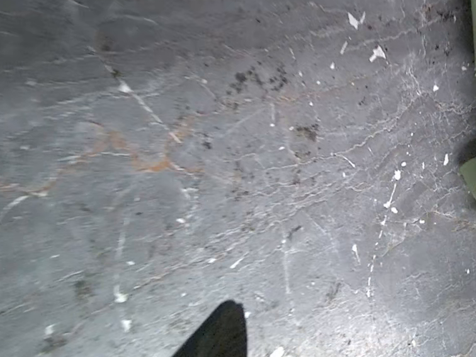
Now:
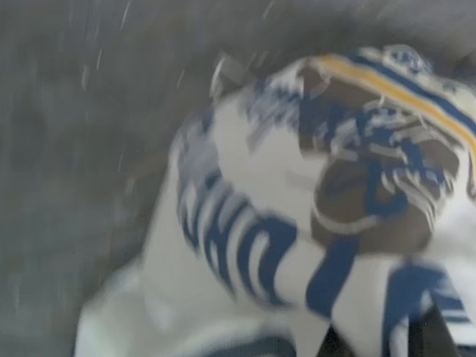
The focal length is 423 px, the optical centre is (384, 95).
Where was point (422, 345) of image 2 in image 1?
on the gripper
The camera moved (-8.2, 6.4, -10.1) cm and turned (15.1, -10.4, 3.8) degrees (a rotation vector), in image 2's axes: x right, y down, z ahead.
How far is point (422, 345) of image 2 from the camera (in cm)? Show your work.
In image 1: it moves with the camera, so can't triangulate
Depth: about 8.3 cm
